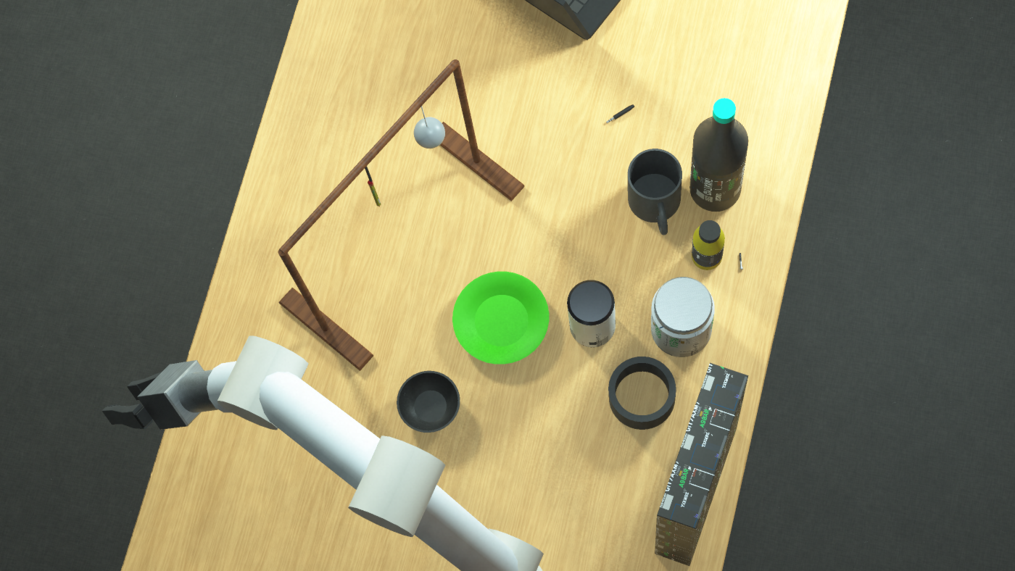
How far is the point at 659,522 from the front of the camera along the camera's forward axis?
2389mm

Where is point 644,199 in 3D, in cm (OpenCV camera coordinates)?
(19.5, -12.2, 269.5)

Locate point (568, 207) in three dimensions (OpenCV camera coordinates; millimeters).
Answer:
(90, -115, 2794)

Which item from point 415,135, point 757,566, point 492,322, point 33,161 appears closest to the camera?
point 415,135

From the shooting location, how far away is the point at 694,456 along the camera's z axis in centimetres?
237.1

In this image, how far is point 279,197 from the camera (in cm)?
282.9

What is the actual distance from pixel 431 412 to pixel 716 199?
0.51 m

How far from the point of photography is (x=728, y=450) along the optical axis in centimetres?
261.7

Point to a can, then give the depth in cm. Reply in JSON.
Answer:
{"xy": [591, 313], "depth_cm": 261.6}

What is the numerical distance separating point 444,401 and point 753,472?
799 millimetres

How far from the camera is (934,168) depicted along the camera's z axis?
11.305 feet

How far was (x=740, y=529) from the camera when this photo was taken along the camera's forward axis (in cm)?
327.3

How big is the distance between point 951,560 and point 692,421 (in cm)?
104.2

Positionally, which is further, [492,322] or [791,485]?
[791,485]

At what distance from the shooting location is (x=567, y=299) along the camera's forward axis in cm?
262.9

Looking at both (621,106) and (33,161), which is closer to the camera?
(621,106)

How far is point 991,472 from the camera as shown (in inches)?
128.88

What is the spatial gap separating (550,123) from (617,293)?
28.4cm

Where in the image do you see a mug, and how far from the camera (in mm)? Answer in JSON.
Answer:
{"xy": [655, 186], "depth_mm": 2791}
